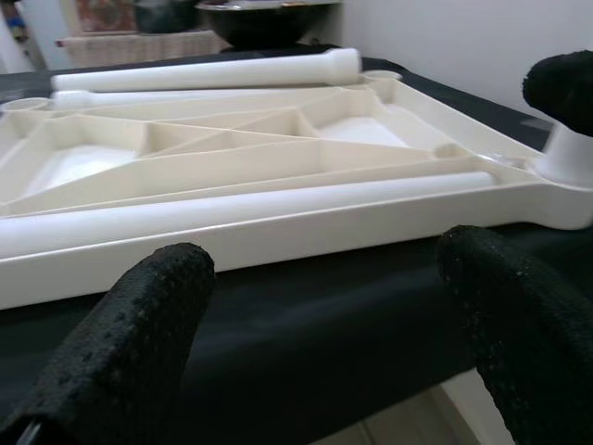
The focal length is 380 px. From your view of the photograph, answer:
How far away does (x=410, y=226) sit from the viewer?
20.0 centimetres

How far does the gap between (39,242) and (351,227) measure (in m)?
0.15

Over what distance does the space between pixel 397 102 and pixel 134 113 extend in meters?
0.30

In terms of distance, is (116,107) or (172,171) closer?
(172,171)

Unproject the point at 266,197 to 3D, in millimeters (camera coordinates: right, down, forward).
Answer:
(-20, -14, 208)

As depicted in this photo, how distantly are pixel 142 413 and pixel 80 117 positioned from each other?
1.283 ft

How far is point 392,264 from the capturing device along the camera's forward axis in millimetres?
199

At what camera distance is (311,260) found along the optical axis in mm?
200

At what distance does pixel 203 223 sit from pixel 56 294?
0.07m

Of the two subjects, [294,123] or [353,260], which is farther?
[294,123]

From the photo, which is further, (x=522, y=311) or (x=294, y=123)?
(x=294, y=123)

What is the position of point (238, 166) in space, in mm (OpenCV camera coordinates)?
(-47, -42, 281)

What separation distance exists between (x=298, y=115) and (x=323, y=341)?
0.824ft

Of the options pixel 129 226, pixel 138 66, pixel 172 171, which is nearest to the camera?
pixel 129 226

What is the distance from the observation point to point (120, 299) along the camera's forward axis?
67mm

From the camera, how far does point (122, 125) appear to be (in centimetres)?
36.3

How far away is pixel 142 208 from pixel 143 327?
0.13m

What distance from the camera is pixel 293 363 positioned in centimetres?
17.4

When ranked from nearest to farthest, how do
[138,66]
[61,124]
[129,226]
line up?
[129,226], [61,124], [138,66]

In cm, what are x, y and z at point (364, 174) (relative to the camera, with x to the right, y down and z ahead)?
(3.8, -2.9, 23.1)

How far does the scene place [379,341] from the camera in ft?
0.62

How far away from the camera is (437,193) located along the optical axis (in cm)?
21.2

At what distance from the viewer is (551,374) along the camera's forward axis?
0.202ft
